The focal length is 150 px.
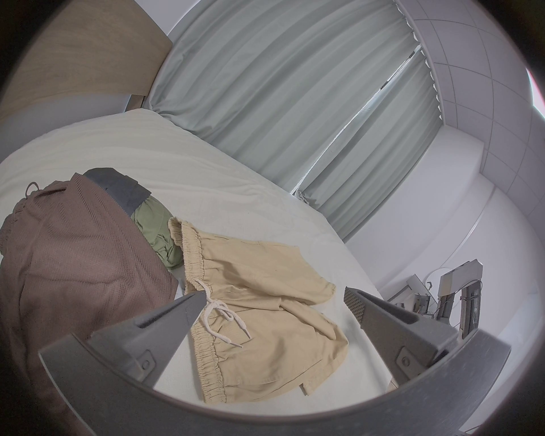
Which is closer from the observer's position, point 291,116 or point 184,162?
point 184,162

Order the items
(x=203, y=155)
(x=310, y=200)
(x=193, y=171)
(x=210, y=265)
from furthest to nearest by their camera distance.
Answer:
(x=310, y=200) > (x=203, y=155) > (x=193, y=171) > (x=210, y=265)

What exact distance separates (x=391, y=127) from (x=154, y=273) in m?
2.013

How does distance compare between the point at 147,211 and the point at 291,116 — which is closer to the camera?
the point at 147,211

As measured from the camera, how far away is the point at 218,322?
0.634 ft

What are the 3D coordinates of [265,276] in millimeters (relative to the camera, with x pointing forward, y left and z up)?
(260, 12, -108)

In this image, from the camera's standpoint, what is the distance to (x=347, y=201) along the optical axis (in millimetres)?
1702

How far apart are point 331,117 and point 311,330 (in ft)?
4.604

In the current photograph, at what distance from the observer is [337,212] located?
1.770 metres

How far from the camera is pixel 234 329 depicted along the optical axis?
0.197 meters

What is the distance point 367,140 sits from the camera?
118.5cm

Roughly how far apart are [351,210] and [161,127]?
2052 millimetres

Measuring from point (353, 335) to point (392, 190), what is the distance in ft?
7.221

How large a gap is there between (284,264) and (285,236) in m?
0.183

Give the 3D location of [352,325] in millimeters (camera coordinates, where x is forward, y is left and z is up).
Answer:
(406, -284, -378)

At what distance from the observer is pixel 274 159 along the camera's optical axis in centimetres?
119.1

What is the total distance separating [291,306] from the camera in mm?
295

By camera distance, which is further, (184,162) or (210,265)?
(184,162)

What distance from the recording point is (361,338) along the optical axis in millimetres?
370

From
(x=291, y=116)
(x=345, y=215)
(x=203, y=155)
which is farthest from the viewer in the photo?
(x=345, y=215)

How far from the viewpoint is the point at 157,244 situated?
0.203 metres

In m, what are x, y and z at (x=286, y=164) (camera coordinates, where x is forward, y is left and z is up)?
(1.245, -0.124, 0.469)

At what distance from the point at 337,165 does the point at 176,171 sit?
1.342 meters
